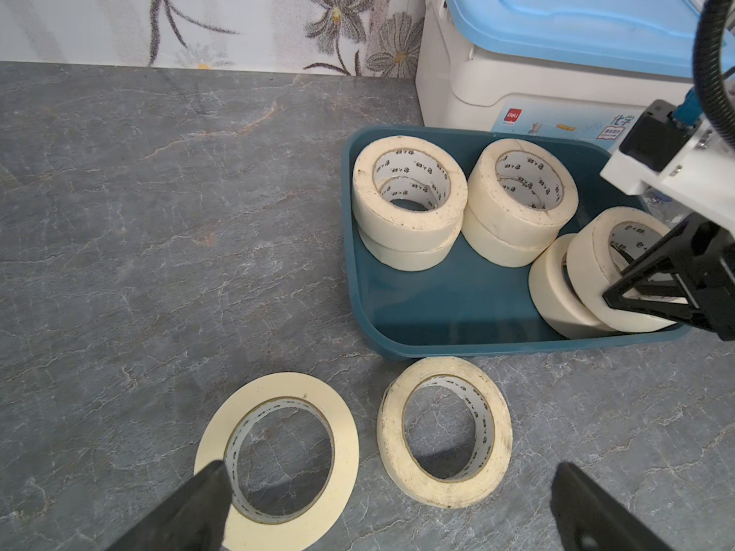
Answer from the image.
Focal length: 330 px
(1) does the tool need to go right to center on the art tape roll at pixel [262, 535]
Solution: No
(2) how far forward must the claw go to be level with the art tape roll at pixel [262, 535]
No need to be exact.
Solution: 67 millimeters
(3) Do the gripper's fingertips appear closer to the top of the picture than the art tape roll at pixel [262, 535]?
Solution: Yes
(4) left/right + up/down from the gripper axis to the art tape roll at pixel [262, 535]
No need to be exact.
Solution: 84 millimeters left and 150 millimeters down
